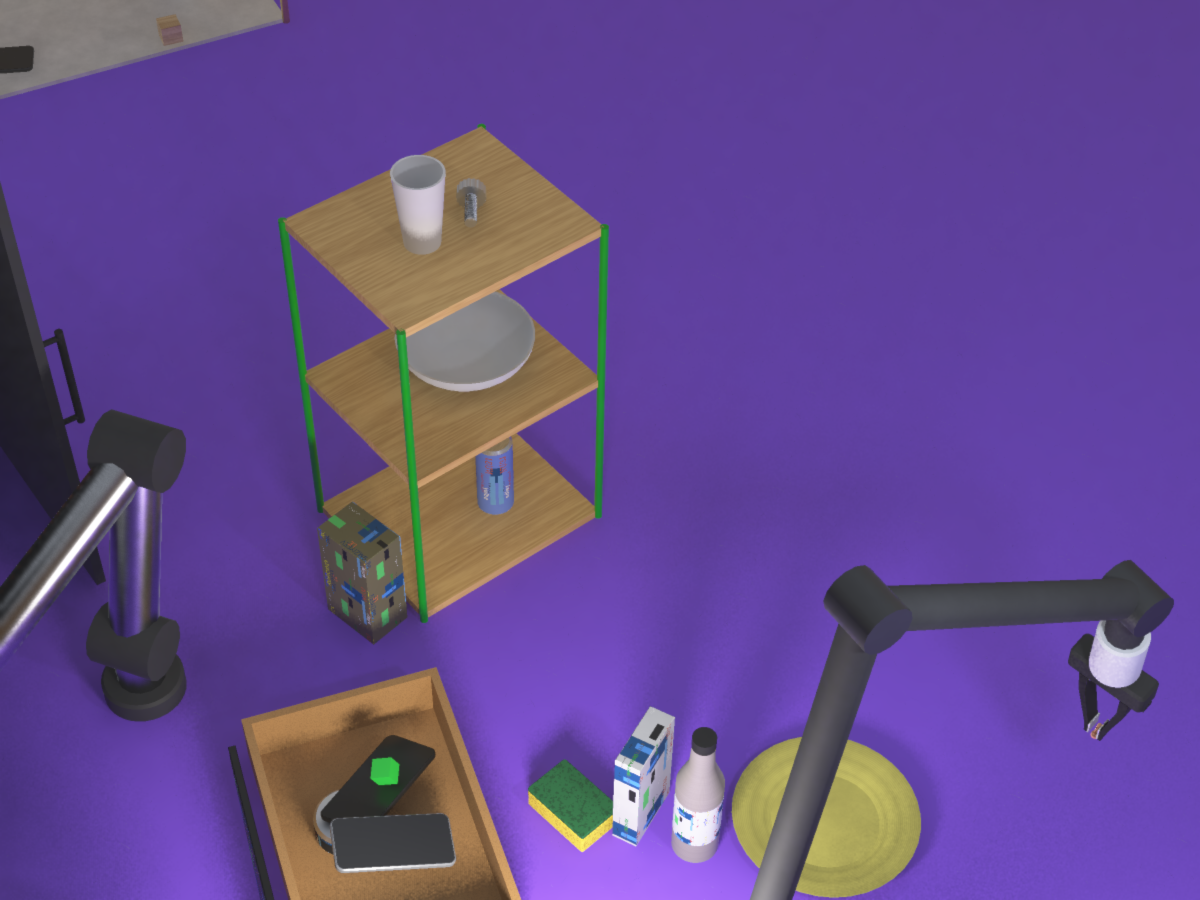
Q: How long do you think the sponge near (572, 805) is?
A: around 11 cm
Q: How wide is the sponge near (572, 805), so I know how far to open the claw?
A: around 7 cm
